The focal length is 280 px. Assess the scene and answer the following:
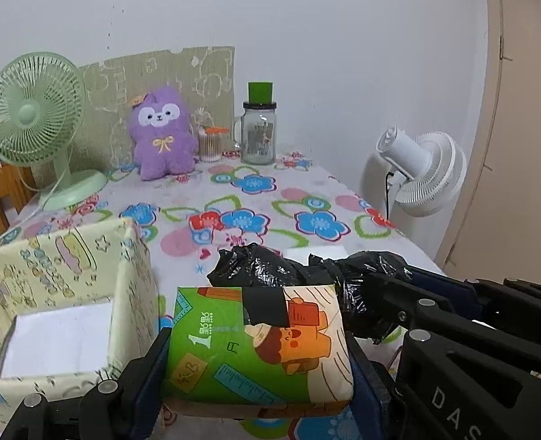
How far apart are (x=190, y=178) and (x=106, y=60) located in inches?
15.25

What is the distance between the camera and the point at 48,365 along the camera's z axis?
0.170 metres

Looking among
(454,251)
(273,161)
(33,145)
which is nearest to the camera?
(33,145)

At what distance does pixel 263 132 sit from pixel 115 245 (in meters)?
0.451

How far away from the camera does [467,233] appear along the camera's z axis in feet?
3.632

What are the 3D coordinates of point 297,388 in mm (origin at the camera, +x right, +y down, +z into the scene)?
(10, 58, 83)

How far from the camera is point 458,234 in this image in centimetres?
115.8

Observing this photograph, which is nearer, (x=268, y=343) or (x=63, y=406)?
(x=63, y=406)

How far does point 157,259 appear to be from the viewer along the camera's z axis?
0.326 m

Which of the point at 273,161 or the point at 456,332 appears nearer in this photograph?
the point at 456,332

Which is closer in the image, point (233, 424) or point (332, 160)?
point (233, 424)

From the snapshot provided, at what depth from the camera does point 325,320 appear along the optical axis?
10.4 centimetres

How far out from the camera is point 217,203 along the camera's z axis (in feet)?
1.511

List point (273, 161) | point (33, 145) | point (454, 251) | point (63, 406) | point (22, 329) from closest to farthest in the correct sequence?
point (63, 406)
point (22, 329)
point (33, 145)
point (273, 161)
point (454, 251)

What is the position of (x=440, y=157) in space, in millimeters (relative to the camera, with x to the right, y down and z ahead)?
(503, -203, 702)

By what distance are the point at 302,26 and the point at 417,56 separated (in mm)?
450

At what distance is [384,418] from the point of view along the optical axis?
5.8 cm

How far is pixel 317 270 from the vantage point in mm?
145

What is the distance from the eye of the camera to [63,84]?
0.340 m

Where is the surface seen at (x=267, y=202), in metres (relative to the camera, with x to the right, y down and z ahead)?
(-0.004, -0.030, 0.470)

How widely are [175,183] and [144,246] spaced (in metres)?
0.327

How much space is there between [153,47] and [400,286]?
27.76 inches

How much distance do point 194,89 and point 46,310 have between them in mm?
595
